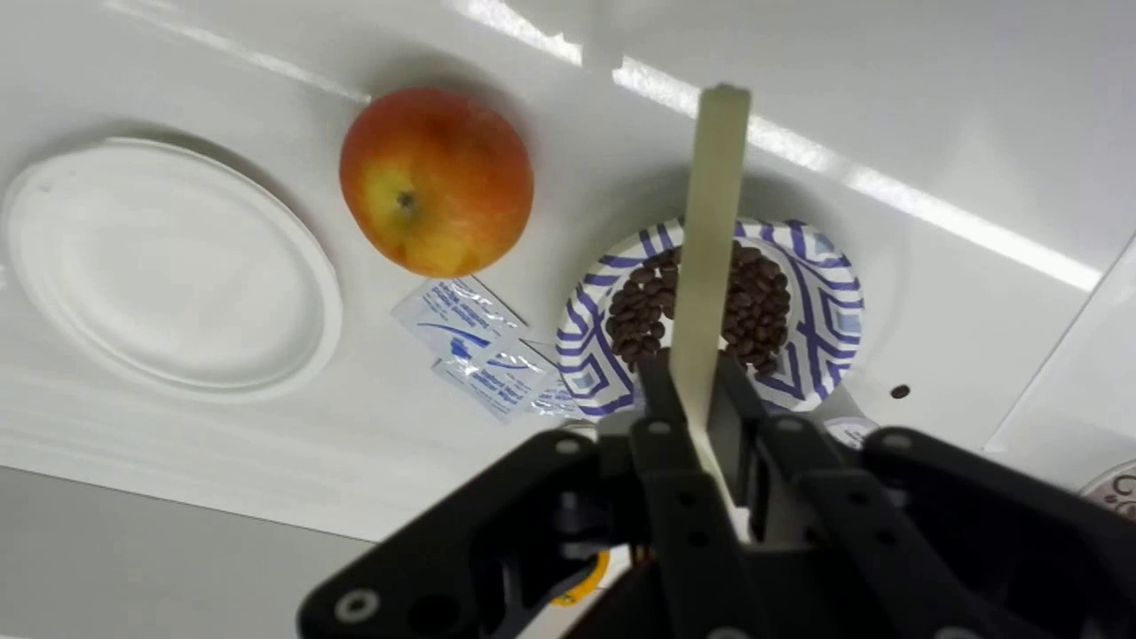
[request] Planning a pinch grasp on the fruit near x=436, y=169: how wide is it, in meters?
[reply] Approximately 0.076 m
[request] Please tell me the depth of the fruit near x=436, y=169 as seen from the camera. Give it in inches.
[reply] Approximately 9.3 in
